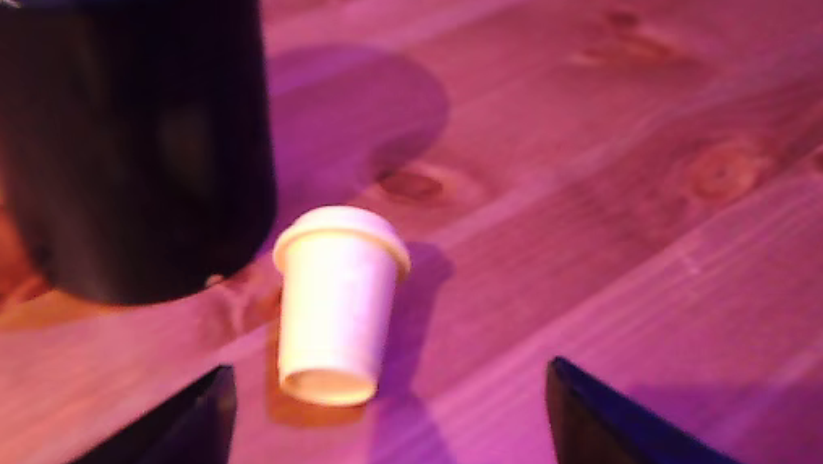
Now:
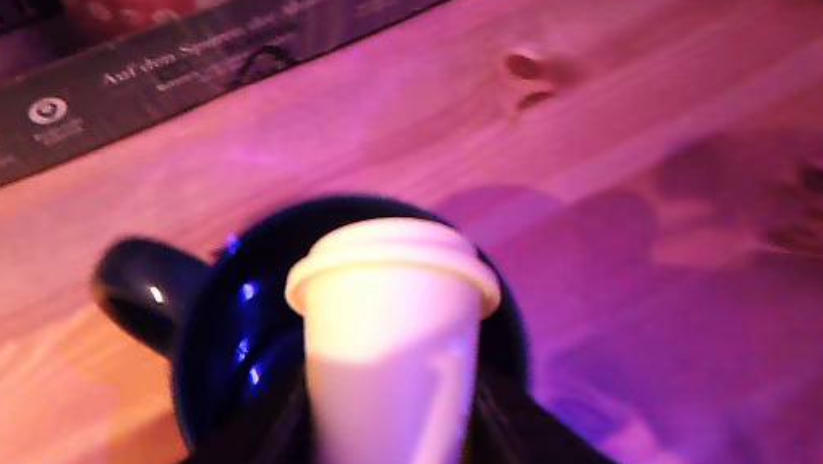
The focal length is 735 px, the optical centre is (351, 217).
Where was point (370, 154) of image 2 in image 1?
hidden
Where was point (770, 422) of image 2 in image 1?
[606, 172]
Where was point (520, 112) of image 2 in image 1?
[344, 1]
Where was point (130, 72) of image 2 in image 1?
out of view
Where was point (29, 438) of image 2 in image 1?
out of view
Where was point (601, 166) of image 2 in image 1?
[421, 26]
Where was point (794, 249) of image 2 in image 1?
[610, 61]
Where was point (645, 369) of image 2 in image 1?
[474, 146]
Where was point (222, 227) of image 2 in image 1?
hidden
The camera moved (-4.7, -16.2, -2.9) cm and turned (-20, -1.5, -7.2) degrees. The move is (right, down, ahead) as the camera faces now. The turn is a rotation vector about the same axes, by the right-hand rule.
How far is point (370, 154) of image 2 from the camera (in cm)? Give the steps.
Same point in image 1: hidden, so can't triangulate
Depth ≈ 29.6 cm
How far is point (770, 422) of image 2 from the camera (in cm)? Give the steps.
Same point in image 1: (606, 172)
Lens distortion: small
Without the rotation = (606, 172) rotated by (20, 1.5, 7.2) degrees = (670, -65)
Disparity in y = -65 - 422 = -487 px
Pixels from centre = -65 - 217 = -282 px
Depth = (focal length · move down - pixels from centre · move ahead) / disparity = (735 · (-16.2) - (-282) · (-2.9)) / (-487) = (-11907 - 817.8) / (-487) = -12724.8 / (-487) = 26.1 cm
